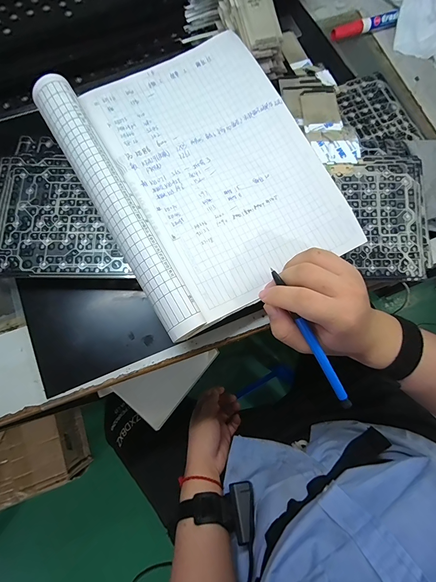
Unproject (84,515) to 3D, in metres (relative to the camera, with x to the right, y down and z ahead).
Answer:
(-0.567, 0.954, 1.271)

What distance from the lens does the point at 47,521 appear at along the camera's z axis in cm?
118.0

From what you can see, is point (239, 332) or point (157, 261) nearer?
point (157, 261)

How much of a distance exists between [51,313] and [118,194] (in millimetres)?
144

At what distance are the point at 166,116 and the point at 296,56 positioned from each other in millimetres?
234

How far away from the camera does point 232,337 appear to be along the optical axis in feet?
1.014

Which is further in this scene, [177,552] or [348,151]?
[177,552]

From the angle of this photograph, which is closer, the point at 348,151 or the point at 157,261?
the point at 157,261

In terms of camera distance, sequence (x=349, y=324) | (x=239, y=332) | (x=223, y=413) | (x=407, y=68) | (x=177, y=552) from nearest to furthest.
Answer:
1. (x=349, y=324)
2. (x=239, y=332)
3. (x=177, y=552)
4. (x=407, y=68)
5. (x=223, y=413)

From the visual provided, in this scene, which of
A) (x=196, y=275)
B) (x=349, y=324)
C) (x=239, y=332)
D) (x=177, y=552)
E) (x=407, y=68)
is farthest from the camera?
(x=407, y=68)

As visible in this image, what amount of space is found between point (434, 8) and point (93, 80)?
19.15 inches

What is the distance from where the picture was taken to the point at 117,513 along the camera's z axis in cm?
133.7

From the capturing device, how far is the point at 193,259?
285 millimetres

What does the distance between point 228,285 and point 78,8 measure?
376 mm

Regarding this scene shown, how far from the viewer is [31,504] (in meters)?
1.147

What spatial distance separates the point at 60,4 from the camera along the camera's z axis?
352 millimetres

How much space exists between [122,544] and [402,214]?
5.459 feet

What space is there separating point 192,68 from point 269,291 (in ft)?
0.914

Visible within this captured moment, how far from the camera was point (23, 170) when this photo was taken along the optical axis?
325 millimetres

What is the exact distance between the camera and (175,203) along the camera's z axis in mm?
301

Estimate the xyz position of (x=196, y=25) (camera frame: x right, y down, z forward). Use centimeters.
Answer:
(-2.8, -34.6, 38.9)

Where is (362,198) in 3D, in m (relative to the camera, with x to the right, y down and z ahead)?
(0.153, -0.098, 0.316)

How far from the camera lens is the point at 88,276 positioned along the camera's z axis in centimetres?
29.3
